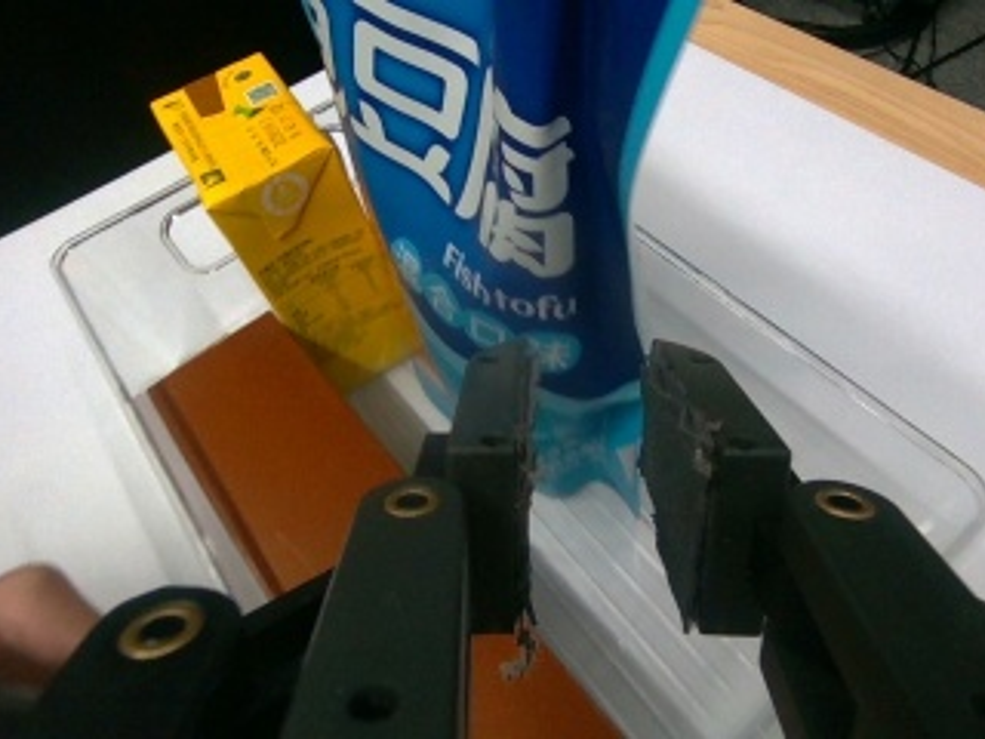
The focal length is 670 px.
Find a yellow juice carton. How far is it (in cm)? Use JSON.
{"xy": [287, 217], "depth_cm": 20.2}
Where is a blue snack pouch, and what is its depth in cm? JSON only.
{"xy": [518, 186], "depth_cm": 11.8}
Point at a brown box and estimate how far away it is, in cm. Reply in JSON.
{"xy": [278, 448], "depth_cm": 19.9}
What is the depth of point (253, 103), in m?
0.21
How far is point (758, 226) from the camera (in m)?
0.31
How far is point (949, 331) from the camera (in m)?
0.27
